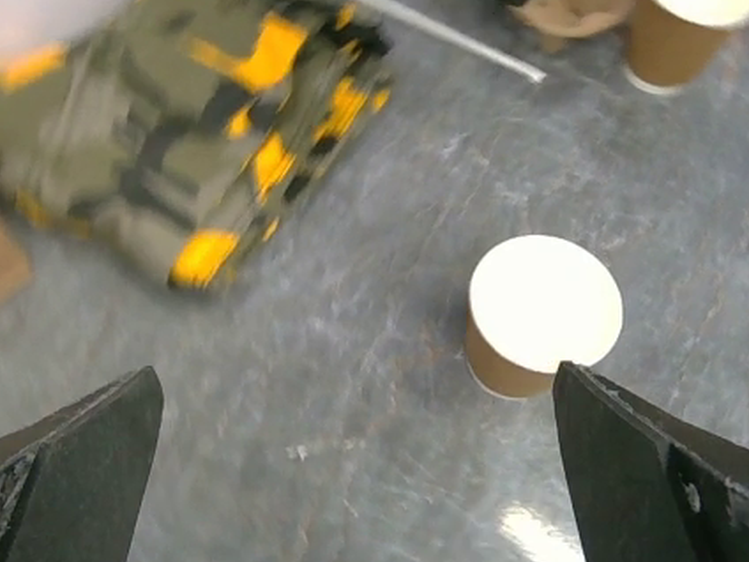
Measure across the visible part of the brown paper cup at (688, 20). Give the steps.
Actual size: about 7.8 cm
Opposite edges: (634, 12), (739, 29)
Apparent size = sqrt((739 - 634)^2 + (29 - 12)^2) = 106 px
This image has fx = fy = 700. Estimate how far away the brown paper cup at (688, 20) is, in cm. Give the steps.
Distance = focal length * actual size / apparent size = 700 * 7.8 / 106 = 51.5 cm
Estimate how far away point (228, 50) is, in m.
0.547
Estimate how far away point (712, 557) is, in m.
0.084
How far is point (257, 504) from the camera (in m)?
0.435
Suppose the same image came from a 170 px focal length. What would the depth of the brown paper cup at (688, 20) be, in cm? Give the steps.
Distance = focal length * actual size / apparent size = 170 * 7.8 / 106 = 12.5 cm
